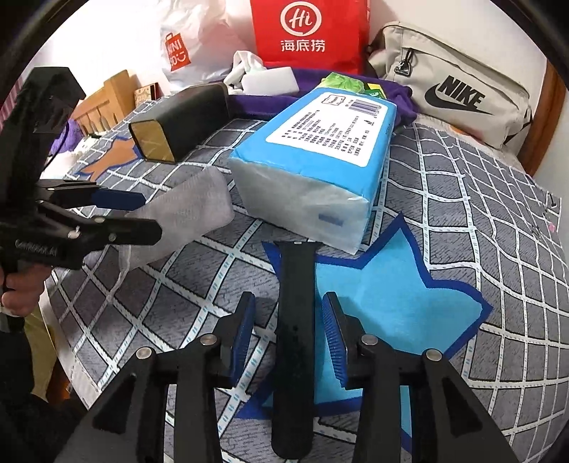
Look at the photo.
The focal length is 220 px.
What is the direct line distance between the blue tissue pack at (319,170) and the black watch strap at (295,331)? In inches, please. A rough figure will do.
The blue tissue pack at (319,170) and the black watch strap at (295,331) are 3 inches apart.
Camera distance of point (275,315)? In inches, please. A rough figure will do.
In this image, the depth of point (275,315) is roughly 5 inches.
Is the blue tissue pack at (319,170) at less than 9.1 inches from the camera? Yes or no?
yes
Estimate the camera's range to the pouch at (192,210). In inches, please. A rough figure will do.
The distance between the camera and the pouch at (192,210) comes out to 7 inches.
